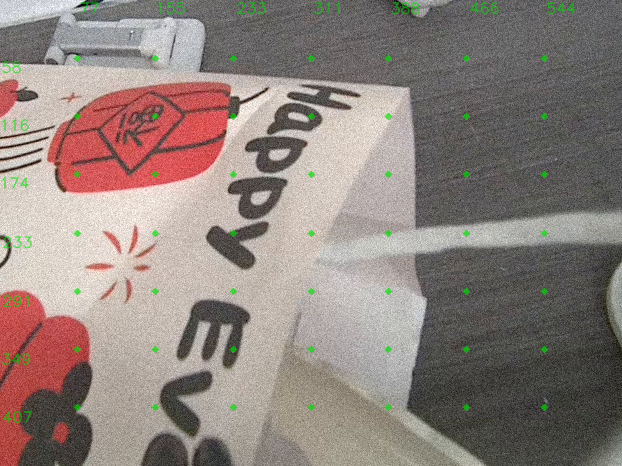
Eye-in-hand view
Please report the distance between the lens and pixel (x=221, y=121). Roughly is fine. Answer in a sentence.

Pixel (x=221, y=121) lies at roughly 15 centimeters from the camera.

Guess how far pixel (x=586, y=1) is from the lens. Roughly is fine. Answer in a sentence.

Along the camera's viewing axis, pixel (x=586, y=1) is 45 centimeters out.

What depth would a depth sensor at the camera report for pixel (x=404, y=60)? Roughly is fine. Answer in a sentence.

The z-distance from the camera to pixel (x=404, y=60) is 42 centimeters.

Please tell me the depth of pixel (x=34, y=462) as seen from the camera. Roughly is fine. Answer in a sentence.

From where the picture was taken, pixel (x=34, y=462) is about 11 centimeters away.

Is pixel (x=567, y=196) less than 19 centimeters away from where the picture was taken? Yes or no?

no

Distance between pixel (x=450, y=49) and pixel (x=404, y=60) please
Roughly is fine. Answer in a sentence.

The straight-line distance between pixel (x=450, y=49) and pixel (x=404, y=60) is 3 centimeters.

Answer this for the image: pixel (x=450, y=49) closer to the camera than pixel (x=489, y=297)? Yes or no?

no

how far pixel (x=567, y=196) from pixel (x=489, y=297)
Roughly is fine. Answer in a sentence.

The straight-line distance between pixel (x=567, y=196) and pixel (x=489, y=297) is 8 centimeters.

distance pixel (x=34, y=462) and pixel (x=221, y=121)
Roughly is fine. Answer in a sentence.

The distance of pixel (x=34, y=462) from pixel (x=221, y=121) is about 9 centimeters.

